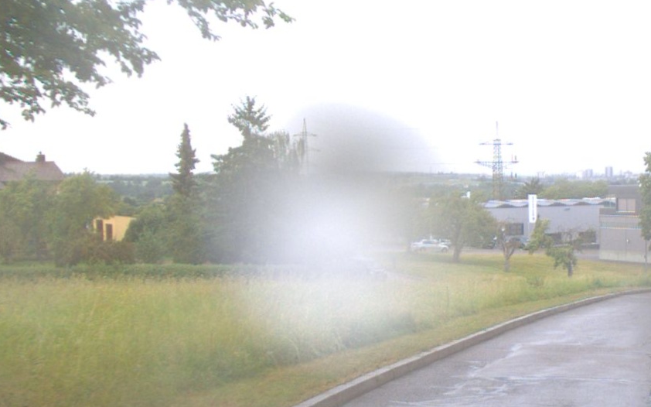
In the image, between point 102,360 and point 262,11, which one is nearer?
point 262,11

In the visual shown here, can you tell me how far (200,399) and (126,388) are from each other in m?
0.71

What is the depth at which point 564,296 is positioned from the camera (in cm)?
3788

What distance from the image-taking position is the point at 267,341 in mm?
14924

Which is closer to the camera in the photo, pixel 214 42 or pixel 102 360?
pixel 214 42

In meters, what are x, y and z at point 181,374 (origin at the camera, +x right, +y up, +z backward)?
(-1.39, -1.60, -12.43)

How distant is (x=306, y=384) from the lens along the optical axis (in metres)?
13.2

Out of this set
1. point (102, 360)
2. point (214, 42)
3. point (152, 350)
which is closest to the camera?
point (214, 42)

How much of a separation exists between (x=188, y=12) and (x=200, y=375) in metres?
4.58

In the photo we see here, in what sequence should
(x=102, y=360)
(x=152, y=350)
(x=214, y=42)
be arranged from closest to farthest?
(x=214, y=42) < (x=102, y=360) < (x=152, y=350)

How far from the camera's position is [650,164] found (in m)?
64.7

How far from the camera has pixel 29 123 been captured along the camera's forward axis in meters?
10.1

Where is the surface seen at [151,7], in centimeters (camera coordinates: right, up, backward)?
(-129, 140, -972)

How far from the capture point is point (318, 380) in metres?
13.7

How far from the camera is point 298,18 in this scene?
33.1 feet

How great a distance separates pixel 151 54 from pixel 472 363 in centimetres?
960

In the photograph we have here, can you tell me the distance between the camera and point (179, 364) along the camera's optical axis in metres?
12.9

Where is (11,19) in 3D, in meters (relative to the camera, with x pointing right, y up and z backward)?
(-1.62, 0.90, -6.83)

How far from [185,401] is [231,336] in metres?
3.02

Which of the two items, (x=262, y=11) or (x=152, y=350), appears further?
(x=152, y=350)

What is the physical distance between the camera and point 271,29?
32.5ft

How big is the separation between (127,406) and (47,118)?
95.8 inches

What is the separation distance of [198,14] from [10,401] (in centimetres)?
299
